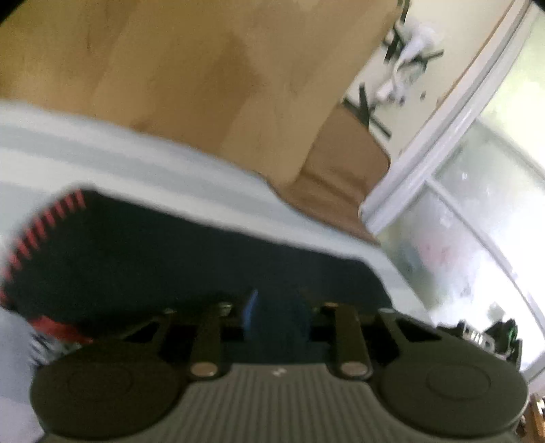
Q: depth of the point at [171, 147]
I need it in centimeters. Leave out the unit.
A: 38.5
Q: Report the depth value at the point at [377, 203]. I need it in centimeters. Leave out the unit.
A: 76.4
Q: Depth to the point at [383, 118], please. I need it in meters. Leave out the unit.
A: 0.552
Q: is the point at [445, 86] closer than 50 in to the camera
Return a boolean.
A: true
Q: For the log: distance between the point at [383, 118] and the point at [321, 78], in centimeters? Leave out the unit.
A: 22.8
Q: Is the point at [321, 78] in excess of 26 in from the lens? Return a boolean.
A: false
